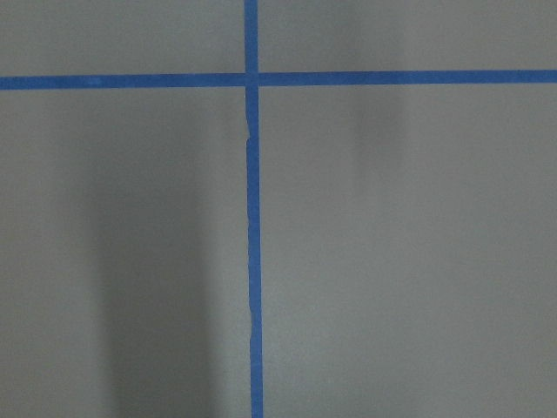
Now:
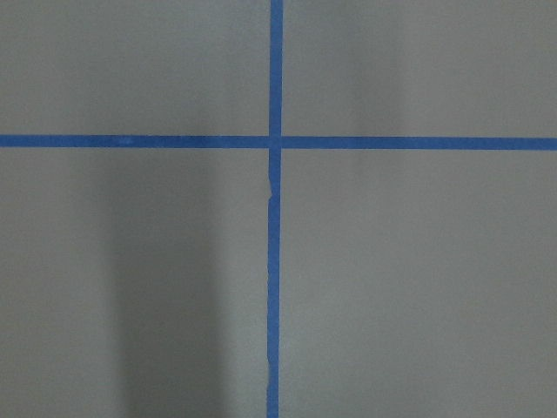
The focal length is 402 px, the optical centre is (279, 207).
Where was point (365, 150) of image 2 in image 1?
[349, 86]
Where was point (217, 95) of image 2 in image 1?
[189, 29]
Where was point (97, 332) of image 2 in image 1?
[71, 284]
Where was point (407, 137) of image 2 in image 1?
[394, 71]
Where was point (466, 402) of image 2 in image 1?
[460, 355]
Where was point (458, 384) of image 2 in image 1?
[450, 336]
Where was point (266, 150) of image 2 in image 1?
[243, 88]
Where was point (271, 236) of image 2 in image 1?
[251, 181]
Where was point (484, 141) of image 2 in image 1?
[477, 75]
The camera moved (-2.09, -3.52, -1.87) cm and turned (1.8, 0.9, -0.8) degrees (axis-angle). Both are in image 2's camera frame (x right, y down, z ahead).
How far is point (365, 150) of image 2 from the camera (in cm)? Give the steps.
Same point in image 1: (349, 86)
Lens distortion: small
With the camera's turn undone = (349, 86) rotated by (-1.8, -0.9, 0.8) degrees = (343, 101)
Disparity in y = 101 - 150 = -49 px
Pixels from centre = 101 - 207 = -106 px
Depth = (focal length * move down - pixels from centre * move ahead) / disparity = (402 * (-3.52) - (-106) * (-1.87)) / (-49) = (-1415.04 - 198.22) / (-49) = -1613.26 / (-49) = 32.9 cm
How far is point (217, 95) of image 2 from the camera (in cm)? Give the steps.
Same point in image 1: (189, 29)
Lens distortion: small
With the camera's turn undone = (189, 29) rotated by (-1.8, -0.9, 0.8) degrees = (186, 42)
Disparity in y = 42 - 95 = -53 px
Pixels from centre = 42 - 207 = -165 px
Depth = (focal length * move down - pixels from centre * move ahead) / disparity = (402 * (-3.52) - (-165) * (-1.87)) / (-53) = (-1415.04 - 308.55) / (-53) = -1723.59 / (-53) = 32.5 cm
